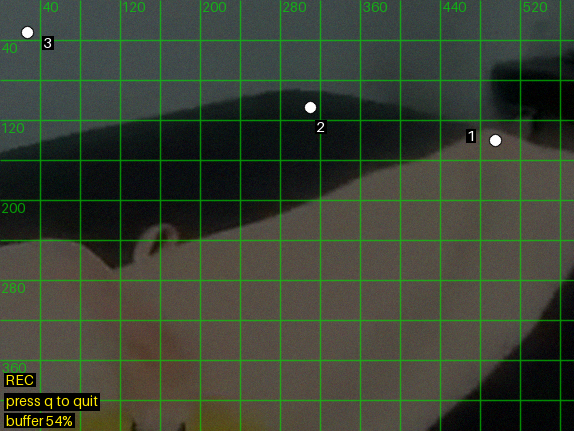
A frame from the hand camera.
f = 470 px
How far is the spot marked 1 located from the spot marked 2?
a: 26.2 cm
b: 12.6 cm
a: 26.2 cm

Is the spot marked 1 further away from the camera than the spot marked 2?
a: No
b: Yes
a: No

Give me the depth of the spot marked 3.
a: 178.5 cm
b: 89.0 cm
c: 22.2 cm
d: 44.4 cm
d: 44.4 cm

